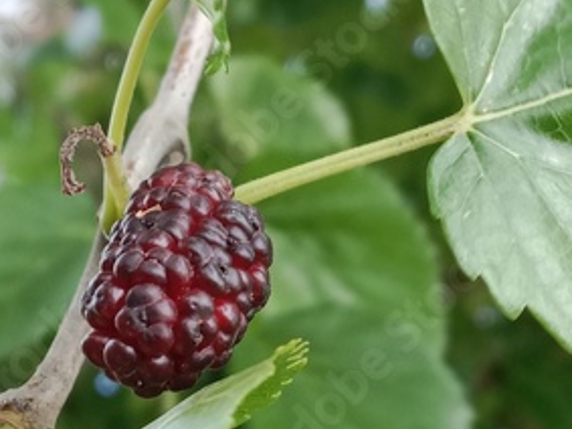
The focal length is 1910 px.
### Work out how long the dark red mulberry at (176,282) is. No need to be exact. Answer in a sentence.
It comes to about 0.02 m.

### Say the depth of the dark red mulberry at (176,282). No need to be exact. Answer in a sentence.
The dark red mulberry at (176,282) sits about 0.17 m away.

